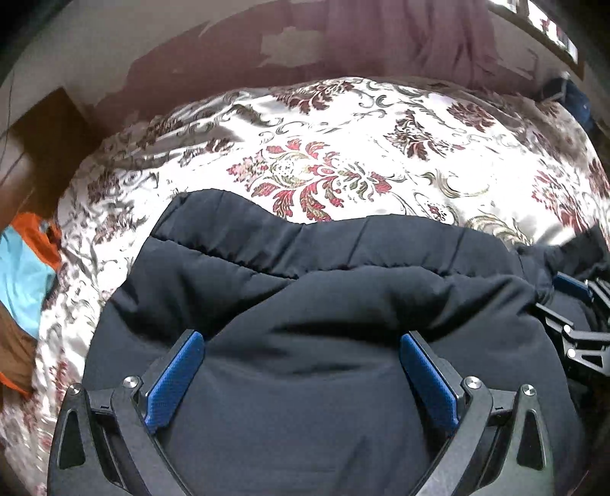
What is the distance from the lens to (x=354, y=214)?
0.23m

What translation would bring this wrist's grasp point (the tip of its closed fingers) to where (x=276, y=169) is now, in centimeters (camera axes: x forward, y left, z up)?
(12.6, 3.0, 14.5)

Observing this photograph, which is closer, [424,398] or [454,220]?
[424,398]

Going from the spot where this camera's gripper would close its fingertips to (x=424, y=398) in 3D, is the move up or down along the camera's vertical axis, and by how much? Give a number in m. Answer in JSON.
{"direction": "down", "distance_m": 0.019}

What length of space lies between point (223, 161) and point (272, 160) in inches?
2.66

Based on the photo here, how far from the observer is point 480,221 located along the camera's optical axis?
217 mm

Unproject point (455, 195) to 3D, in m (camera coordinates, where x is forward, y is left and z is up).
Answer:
(0.252, -0.201, 0.091)

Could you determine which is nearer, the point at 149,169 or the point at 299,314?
the point at 299,314

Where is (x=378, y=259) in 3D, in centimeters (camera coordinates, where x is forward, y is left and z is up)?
(12.1, -4.1, 0.3)

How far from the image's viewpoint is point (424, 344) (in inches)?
3.61

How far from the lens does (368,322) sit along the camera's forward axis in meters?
0.10

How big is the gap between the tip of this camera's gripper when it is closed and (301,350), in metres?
0.03

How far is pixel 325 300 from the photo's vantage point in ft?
0.35

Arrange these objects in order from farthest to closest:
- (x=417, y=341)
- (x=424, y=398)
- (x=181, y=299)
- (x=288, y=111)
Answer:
(x=288, y=111), (x=181, y=299), (x=417, y=341), (x=424, y=398)

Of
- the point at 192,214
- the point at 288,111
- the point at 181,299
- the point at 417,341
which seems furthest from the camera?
the point at 288,111

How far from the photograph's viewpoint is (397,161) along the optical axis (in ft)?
0.99

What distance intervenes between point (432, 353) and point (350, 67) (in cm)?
88.8

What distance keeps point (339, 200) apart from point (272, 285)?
5.77 inches

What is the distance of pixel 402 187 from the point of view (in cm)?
25.3

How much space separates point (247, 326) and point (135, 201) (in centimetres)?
50.1

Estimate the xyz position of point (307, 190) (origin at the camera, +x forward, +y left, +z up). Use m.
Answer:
(0.237, -0.005, 0.078)

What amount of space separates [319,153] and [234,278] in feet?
0.71

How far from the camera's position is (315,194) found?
234 millimetres

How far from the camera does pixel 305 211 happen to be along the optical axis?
0.738 ft

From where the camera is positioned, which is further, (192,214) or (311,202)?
(311,202)

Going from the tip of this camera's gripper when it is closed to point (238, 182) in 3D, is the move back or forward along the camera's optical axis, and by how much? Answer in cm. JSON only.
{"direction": "forward", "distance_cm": 12.0}

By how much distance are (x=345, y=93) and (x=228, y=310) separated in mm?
532
